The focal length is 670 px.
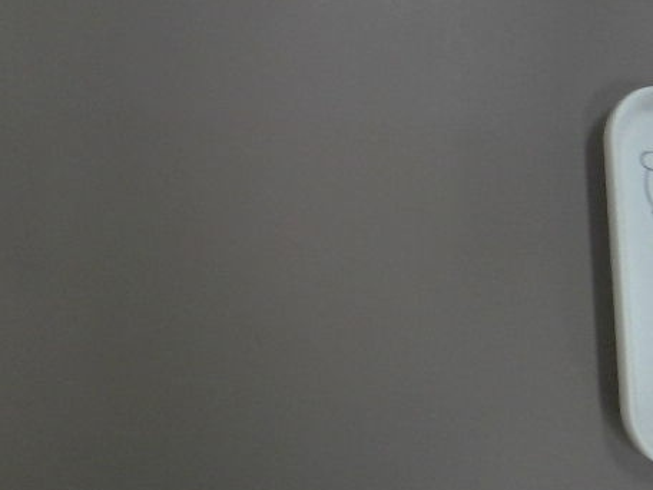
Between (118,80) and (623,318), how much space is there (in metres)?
0.308

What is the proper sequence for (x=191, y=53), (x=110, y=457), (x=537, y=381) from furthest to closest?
(x=537, y=381) > (x=191, y=53) > (x=110, y=457)

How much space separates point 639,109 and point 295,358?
0.844ft

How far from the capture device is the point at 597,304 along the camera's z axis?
1.301 ft

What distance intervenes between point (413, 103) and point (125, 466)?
0.245 meters

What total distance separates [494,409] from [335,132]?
0.572ft

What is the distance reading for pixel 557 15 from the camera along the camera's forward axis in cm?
41.1

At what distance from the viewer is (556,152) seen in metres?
0.400

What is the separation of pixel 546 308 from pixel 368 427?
0.123 meters

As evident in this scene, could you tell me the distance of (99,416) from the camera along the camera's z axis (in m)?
0.316

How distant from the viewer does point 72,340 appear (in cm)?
31.6

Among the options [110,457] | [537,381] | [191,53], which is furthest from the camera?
[537,381]

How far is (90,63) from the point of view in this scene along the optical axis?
1.091 feet

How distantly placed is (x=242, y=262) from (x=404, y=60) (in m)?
0.147

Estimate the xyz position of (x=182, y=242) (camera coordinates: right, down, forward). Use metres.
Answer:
(-0.073, -0.001, 0.336)

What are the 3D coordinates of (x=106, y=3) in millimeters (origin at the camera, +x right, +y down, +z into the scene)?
(-114, -125, 338)

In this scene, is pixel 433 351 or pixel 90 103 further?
pixel 433 351

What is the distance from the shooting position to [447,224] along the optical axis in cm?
37.7

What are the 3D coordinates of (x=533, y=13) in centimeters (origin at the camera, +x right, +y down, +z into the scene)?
(12.2, -13.7, 40.7)

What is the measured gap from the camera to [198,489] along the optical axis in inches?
12.77

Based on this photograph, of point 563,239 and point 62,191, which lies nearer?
point 62,191

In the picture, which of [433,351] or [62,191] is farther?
[433,351]

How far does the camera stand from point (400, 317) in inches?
14.30
